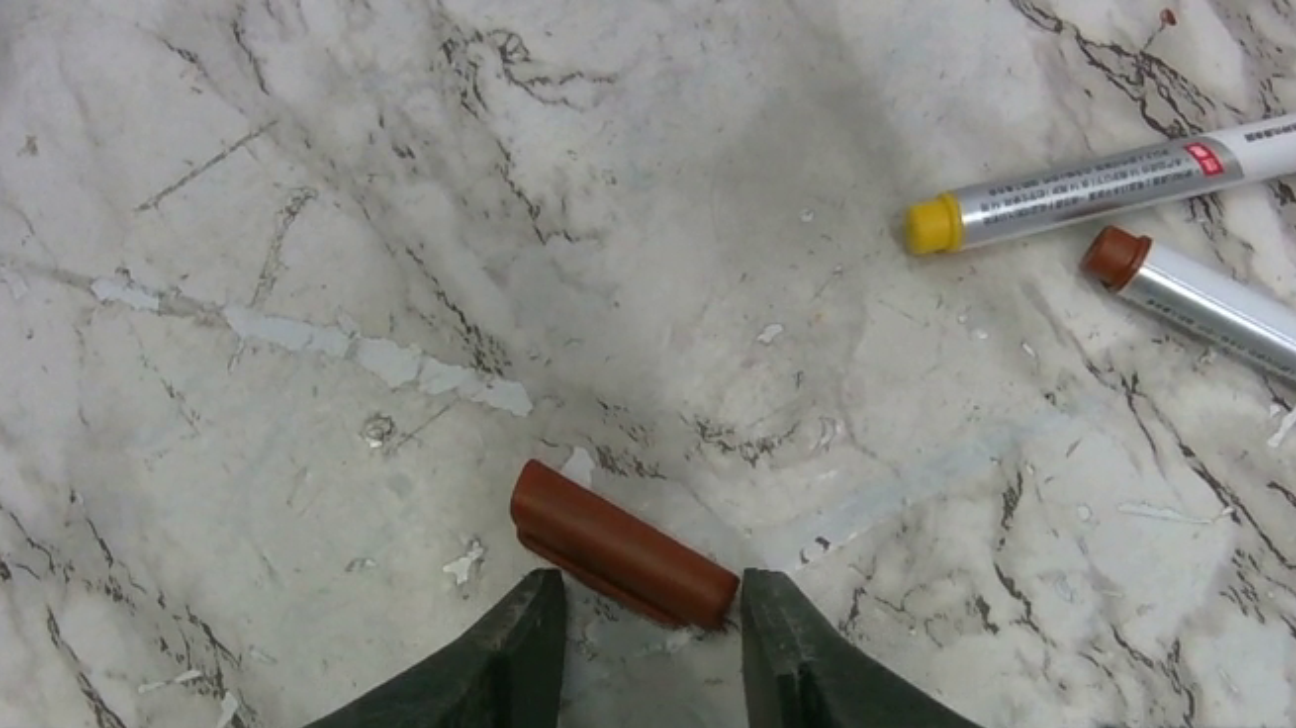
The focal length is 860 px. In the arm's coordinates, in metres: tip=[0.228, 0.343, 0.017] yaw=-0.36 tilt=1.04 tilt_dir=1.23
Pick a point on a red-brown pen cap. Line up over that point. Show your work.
Red-brown pen cap: pixel (586, 535)
Spot straight below the gripper: (655, 586)
Error right in the image ~ -0.011 m
Error up in the image ~ 0.009 m
Image right, in the arm's axes = (cos(yaw), sin(yaw)) = (cos(-0.36), sin(-0.36)) = (0.936, -0.352)
Image up, in the arm's axes = (-sin(yaw), cos(yaw)) = (0.352, 0.936)
Move = error right * image right + error up * image up = -0.011 * (0.936, -0.352) + 0.009 * (0.352, 0.936) = (-0.007, 0.012) m
Goal = tip + move = (0.228, 0.343) + (-0.007, 0.012) = (0.221, 0.355) m
Distance to move = sqrt((-0.007)**2 + 0.012**2) = 0.014 m
Lined up to begin with (within 0.02 m)? 0.014 < 0.02, so yes
